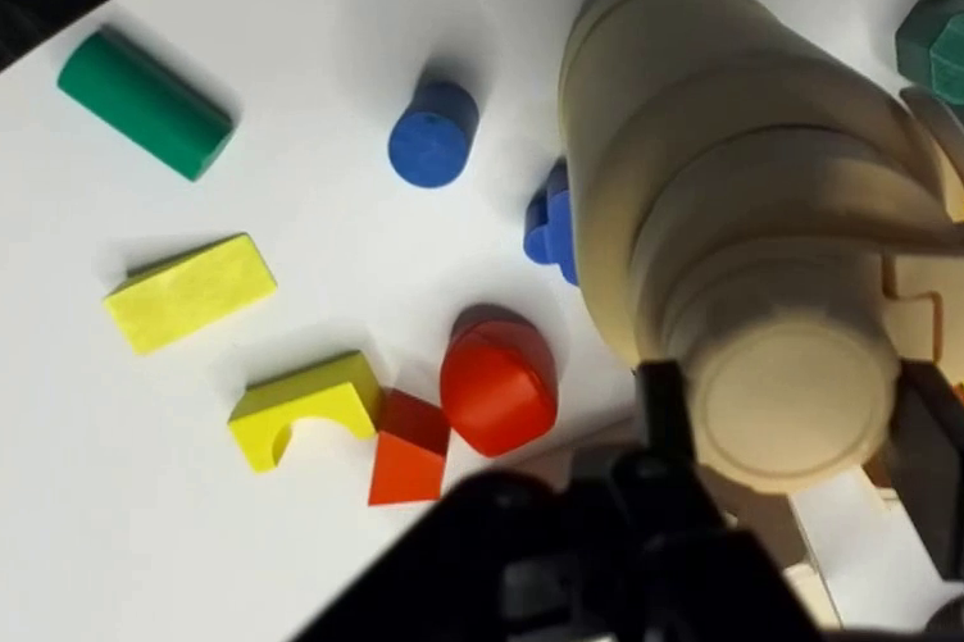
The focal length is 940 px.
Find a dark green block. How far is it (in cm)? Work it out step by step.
Pixel: (117, 81)
Edge pixels: (124, 133), (169, 71)
Span in pixels = √((169 − 124)² + (133 − 71)²) = 77 px
True span ≈ 3.1 cm
Distance = focal length × true span ÷ span in pixels = 940 × 3.1 ÷ 77 = 37.8 cm
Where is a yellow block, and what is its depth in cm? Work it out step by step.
Pixel: (178, 296)
Edge pixels: (118, 326), (259, 256)
Span in pixels = √((259 − 118)² + (326 − 256)²) = 157 px
True span ≈ 7.0 cm
Distance = focal length × true span ÷ span in pixels = 940 × 7.0 ÷ 157 = 41.9 cm
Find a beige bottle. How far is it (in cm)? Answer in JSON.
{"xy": [783, 271], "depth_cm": 16.4}
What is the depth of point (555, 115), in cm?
41.1
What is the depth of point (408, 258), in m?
0.436
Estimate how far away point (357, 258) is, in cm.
43.5
